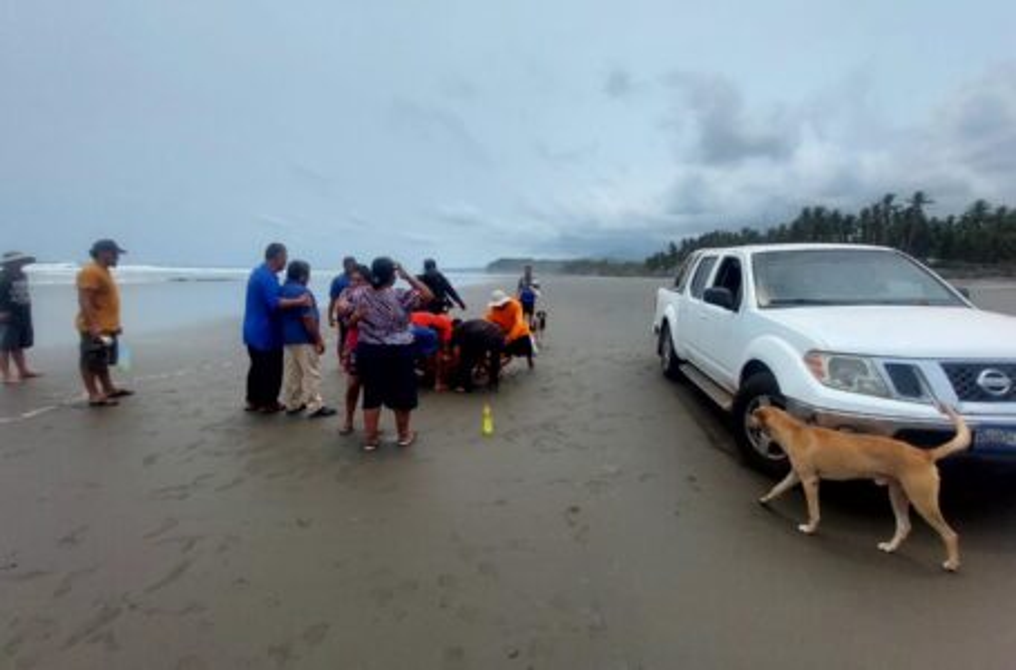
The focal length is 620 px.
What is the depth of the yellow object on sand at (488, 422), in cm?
669.5
